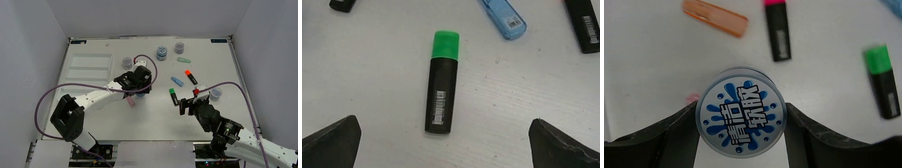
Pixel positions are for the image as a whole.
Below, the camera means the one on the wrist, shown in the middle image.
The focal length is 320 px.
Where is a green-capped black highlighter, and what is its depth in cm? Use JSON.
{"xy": [442, 82], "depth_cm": 30.5}
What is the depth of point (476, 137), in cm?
29.9
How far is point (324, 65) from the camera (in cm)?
32.9
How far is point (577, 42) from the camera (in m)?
0.339
